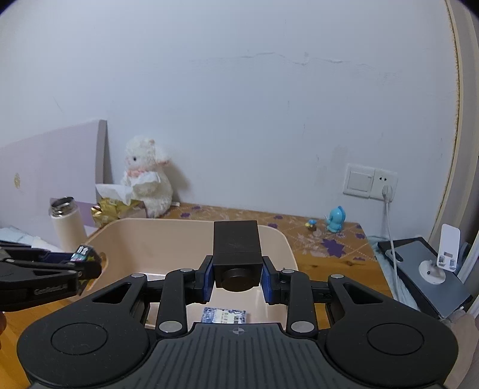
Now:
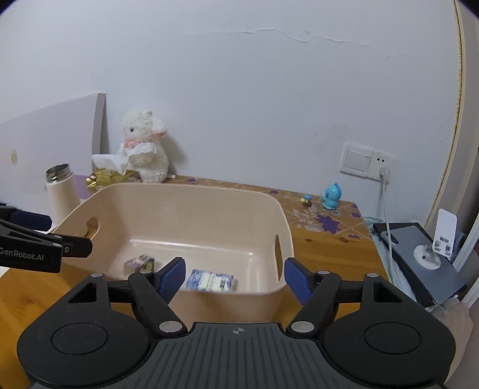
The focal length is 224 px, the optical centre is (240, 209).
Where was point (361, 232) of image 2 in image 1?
[366, 254]
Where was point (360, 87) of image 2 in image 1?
[360, 107]
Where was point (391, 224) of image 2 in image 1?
[395, 242]
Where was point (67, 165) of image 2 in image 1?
[72, 198]
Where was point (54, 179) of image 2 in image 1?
[60, 214]
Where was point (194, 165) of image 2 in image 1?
[198, 191]
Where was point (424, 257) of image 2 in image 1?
[428, 273]
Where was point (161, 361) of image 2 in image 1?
on the gripper
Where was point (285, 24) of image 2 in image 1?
[284, 46]
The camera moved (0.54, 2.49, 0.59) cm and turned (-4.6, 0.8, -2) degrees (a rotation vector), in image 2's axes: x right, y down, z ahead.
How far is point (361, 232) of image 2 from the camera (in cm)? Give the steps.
Match in image 1: (366, 254)
Lens distortion: too large to triangulate
Depth ≈ 48.0 cm
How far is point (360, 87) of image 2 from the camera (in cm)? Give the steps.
Match in image 1: (360, 107)
Lens distortion: too large to triangulate
Depth ≈ 46.2 cm
